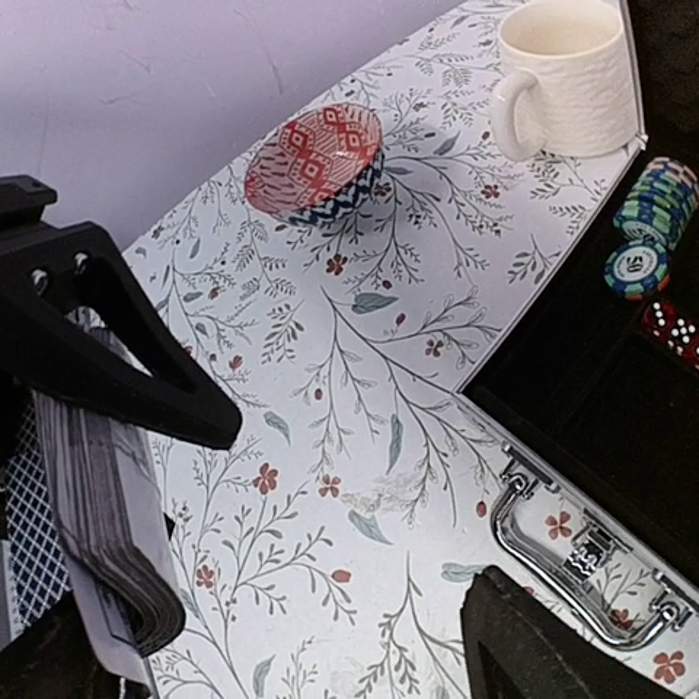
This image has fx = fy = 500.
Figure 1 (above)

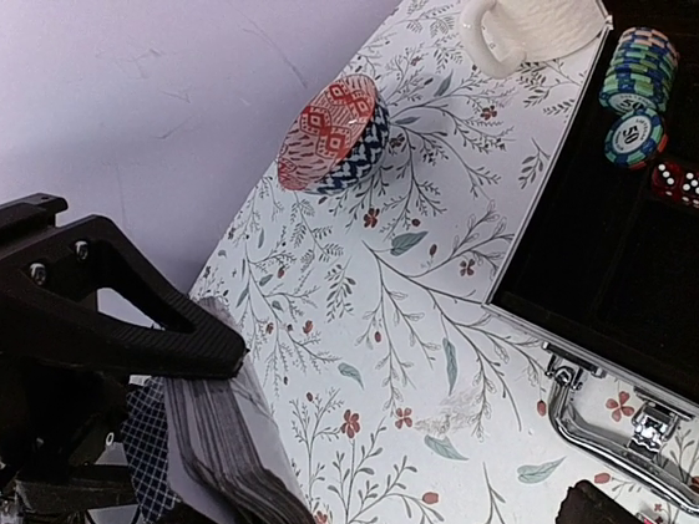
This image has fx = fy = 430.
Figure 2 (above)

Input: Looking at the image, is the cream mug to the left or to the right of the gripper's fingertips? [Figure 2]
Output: Right
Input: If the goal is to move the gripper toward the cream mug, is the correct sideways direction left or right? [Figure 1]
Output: Right
